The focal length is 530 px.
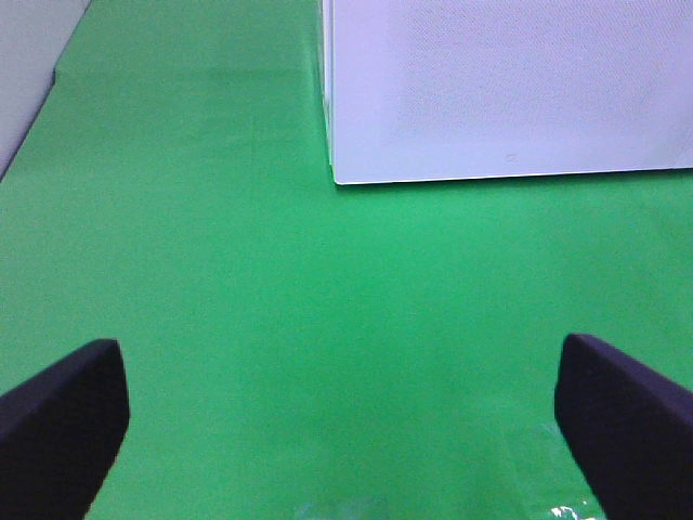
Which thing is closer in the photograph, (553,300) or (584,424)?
(584,424)

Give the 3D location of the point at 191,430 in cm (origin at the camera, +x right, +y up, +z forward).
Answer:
(-11.1, -14.0, 38.9)

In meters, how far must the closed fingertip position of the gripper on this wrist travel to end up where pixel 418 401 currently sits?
0.301

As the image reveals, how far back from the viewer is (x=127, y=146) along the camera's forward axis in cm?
62.7

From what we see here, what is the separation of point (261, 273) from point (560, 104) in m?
0.317

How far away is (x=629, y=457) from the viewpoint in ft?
0.316

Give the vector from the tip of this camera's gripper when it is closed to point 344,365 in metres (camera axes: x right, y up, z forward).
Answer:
(0.000, -0.071, 0.303)

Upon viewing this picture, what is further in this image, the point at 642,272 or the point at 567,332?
the point at 642,272

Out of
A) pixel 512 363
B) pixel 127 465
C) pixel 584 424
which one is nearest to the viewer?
pixel 584 424

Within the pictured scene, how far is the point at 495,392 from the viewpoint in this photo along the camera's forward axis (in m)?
0.405

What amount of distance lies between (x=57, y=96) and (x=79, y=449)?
720 millimetres

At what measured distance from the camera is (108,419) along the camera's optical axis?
112mm

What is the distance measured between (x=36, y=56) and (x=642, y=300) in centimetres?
76.5

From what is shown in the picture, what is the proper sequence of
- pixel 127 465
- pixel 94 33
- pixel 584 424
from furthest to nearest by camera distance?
pixel 94 33 > pixel 127 465 > pixel 584 424

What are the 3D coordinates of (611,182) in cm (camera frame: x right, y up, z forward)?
(28.2, 5.7, 57.1)

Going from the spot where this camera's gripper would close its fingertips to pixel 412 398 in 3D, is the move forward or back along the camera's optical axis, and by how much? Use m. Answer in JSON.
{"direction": "forward", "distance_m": 0.282}

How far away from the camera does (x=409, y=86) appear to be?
1.550 ft

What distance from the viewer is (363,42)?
0.435 metres

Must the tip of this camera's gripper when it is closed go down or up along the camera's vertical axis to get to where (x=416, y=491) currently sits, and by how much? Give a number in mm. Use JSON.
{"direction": "down", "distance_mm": 137}

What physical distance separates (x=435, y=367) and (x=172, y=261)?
0.850 ft

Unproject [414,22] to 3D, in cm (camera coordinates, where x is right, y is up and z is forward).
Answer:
(5.5, 17.1, 42.8)

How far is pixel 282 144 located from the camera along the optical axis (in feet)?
2.056

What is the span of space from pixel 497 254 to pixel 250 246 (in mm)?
234

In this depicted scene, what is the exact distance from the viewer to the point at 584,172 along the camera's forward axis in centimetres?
56.4

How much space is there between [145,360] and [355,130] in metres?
0.269

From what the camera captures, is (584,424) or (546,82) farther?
(546,82)

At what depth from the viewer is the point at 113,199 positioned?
0.563 meters
